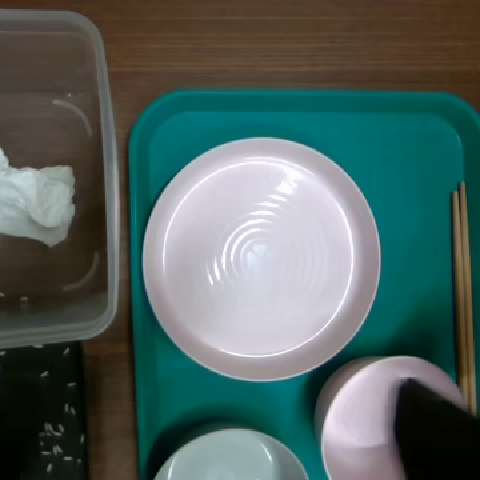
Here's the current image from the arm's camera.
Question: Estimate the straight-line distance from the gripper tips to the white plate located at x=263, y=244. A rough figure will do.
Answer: Distance is 26 centimeters.

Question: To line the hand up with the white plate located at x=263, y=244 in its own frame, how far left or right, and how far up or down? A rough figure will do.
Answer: The gripper should go 4 centimeters to the right and 8 centimeters down.

